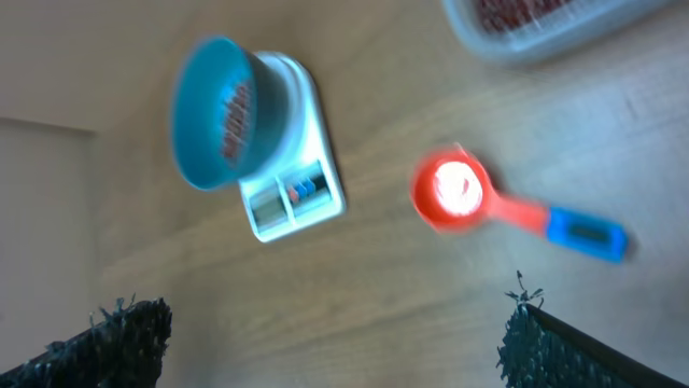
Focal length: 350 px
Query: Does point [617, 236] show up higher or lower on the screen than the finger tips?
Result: Higher
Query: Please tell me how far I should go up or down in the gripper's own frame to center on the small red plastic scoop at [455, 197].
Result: Down by 5.4 centimetres
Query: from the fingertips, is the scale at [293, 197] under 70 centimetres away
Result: Yes
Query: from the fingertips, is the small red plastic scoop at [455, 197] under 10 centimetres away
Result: No
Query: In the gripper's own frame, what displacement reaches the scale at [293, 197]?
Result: Left by 5.9 centimetres, down by 10.8 centimetres, forward by 30.5 centimetres
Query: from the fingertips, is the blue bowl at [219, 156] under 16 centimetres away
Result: No
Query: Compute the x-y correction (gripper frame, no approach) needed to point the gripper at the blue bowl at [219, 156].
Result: Left by 16.2 centimetres, down by 7.5 centimetres
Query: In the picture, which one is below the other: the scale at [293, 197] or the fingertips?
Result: The fingertips
